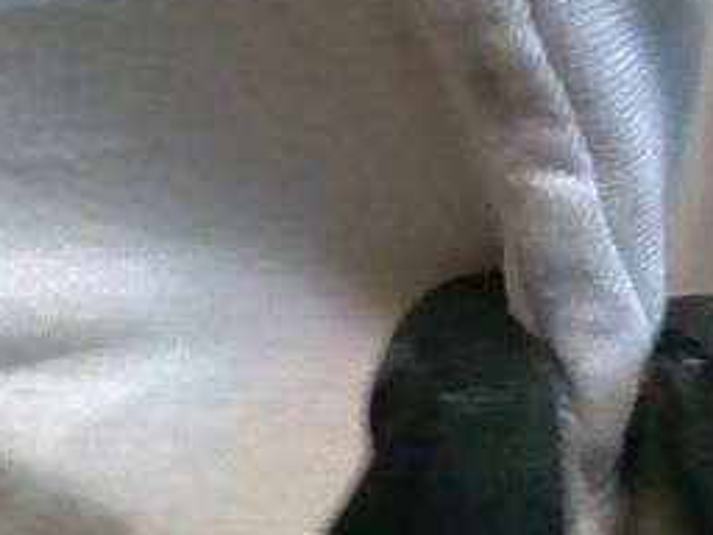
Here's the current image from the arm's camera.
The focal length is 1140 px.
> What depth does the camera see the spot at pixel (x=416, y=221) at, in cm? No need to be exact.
Roughly 9 centimeters.
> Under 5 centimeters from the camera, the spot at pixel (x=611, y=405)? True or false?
False.
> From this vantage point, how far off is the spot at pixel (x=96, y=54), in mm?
It's 95 millimeters away.
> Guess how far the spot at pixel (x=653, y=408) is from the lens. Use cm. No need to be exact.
Somewhere near 8 centimeters.
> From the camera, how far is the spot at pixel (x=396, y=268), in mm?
The spot at pixel (x=396, y=268) sits about 95 millimeters away.
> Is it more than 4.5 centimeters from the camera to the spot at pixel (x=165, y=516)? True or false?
True.
